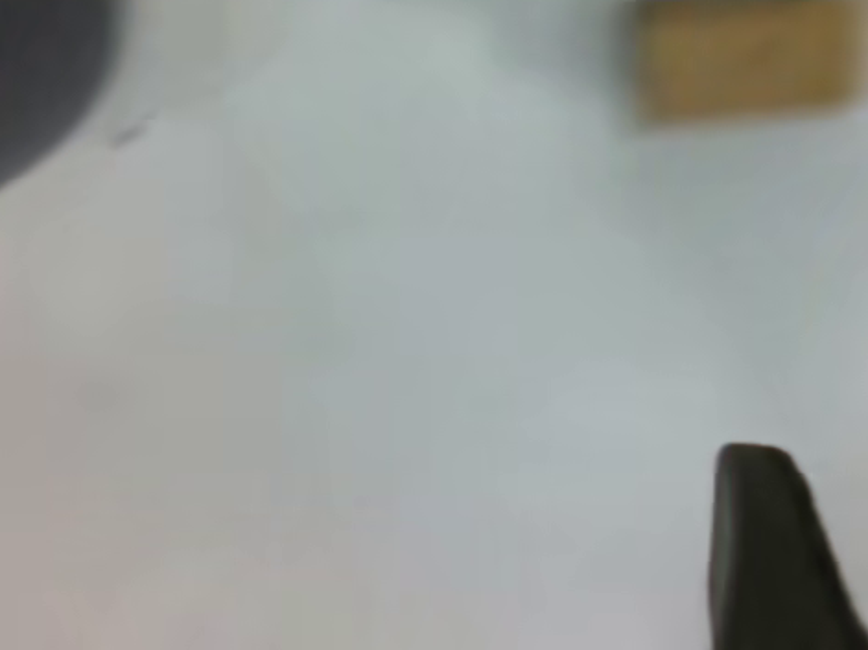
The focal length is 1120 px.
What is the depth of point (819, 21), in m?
0.283
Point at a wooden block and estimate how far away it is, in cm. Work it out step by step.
Location: (721, 56)
Edge pixels: (642, 63), (863, 48)
Apparent size = √((863 − 642)² + (63 − 48)²) = 222 px
True size ≈ 5.6 cm
Depth = focal length × true size ÷ apparent size = 1120 × 5.6 ÷ 222 = 28.3 cm
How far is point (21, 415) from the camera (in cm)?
35.5
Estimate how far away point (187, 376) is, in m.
0.353
